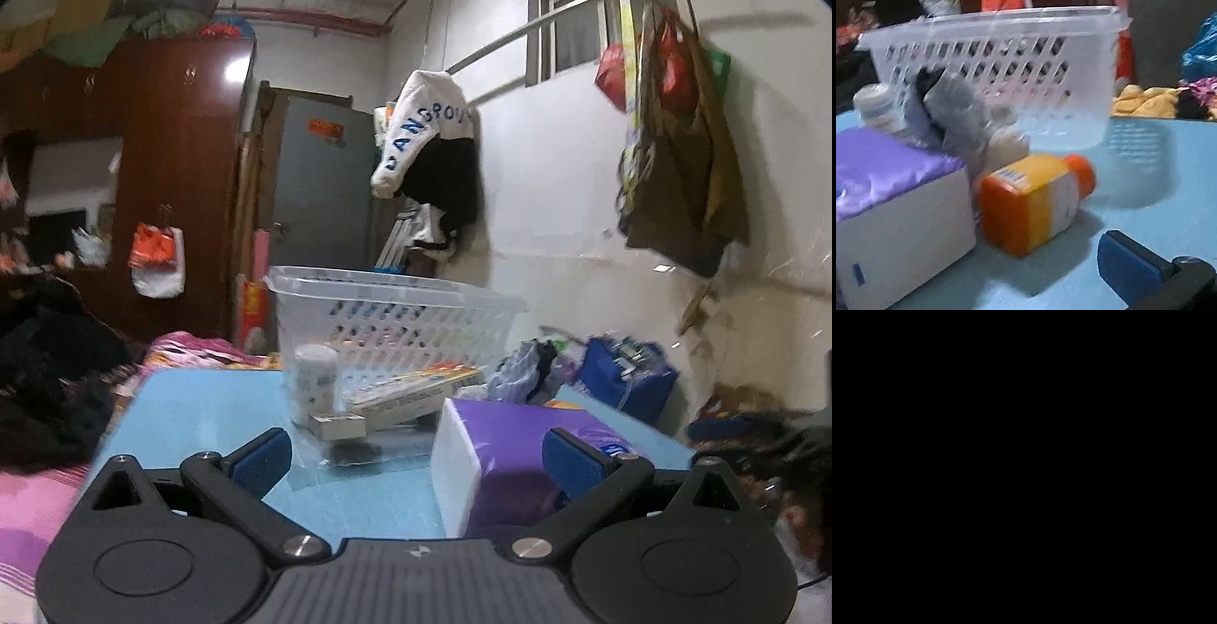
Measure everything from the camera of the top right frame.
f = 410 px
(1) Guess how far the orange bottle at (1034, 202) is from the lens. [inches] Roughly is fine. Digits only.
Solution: 9
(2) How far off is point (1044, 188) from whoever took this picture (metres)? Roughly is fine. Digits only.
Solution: 0.25
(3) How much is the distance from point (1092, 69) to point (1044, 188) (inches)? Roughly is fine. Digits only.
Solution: 6
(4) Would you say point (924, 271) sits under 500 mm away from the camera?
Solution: Yes.
